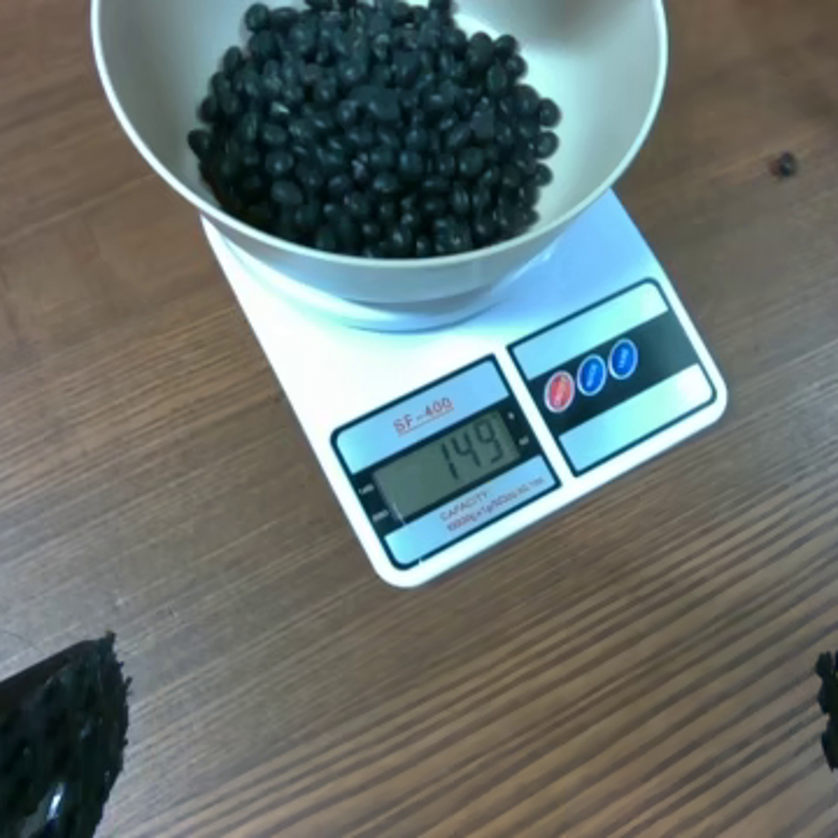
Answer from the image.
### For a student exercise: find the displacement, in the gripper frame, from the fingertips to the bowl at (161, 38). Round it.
Left 4 inches, up 3 inches, forward 8 inches.

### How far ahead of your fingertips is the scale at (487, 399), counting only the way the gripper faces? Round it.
7 inches.

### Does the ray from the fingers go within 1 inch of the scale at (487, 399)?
No.

